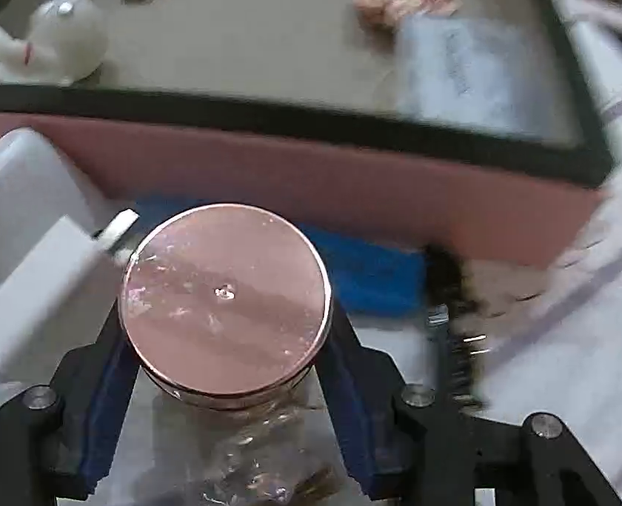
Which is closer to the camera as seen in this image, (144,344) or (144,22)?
(144,344)

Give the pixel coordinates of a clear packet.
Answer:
(462,75)

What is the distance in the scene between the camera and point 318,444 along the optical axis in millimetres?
123

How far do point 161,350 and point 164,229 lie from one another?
0.097 ft

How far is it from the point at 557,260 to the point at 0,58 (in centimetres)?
23.5

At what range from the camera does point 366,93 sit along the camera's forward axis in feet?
0.623

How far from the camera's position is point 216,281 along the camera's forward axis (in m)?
0.099

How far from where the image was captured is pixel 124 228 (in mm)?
135

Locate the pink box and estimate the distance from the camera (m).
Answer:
(234, 164), 0.133 m

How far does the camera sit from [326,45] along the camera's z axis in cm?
20.6

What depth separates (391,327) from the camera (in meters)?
0.145

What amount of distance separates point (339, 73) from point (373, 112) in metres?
0.094

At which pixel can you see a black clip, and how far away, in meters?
[448,319], 0.137 meters

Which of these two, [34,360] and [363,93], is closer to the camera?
[34,360]

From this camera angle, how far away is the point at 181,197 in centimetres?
15.1

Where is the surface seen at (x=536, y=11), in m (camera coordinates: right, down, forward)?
(0.104, -0.099, 0.162)

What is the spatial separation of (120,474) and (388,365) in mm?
89

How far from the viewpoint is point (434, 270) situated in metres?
0.143

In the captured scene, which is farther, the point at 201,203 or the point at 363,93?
the point at 363,93

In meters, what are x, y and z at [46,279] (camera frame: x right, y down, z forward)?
(-0.073, 0.009, 0.113)

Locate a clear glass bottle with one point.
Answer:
[226,304]
